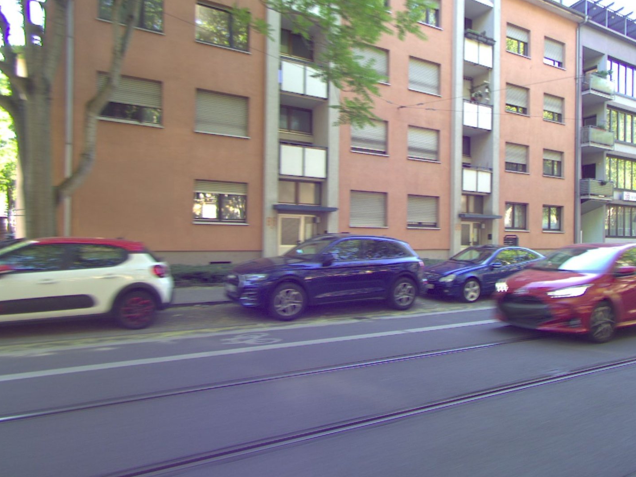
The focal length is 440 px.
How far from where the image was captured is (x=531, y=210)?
2202cm

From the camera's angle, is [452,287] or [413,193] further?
[413,193]

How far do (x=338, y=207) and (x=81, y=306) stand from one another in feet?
35.9

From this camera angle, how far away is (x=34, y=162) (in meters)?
10.7

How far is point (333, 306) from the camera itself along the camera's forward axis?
974 cm

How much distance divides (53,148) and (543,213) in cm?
2240

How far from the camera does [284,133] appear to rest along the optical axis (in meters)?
17.4

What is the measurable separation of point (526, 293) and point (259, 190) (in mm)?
10505

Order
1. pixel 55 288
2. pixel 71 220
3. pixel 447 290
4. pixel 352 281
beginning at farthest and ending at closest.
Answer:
pixel 71 220 → pixel 447 290 → pixel 352 281 → pixel 55 288

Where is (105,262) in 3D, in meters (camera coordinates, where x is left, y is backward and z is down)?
(3.57, -7.77, 0.40)

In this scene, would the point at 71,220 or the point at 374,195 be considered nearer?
the point at 71,220

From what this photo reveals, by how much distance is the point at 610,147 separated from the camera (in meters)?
25.0

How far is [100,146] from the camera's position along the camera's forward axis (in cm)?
1364

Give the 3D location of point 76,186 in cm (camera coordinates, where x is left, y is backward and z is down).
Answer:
(696, -1335, -146)

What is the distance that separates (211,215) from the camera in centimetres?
1533

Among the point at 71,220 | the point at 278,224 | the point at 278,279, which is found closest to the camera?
the point at 278,279

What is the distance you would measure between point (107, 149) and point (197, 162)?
259cm

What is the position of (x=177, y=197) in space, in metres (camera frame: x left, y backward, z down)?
(4.50, -14.60, -1.27)

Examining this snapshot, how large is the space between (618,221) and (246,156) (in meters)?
24.0

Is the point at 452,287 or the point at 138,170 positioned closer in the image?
the point at 452,287

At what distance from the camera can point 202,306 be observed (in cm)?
961

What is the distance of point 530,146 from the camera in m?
22.0

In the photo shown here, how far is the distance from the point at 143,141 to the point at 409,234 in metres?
10.8
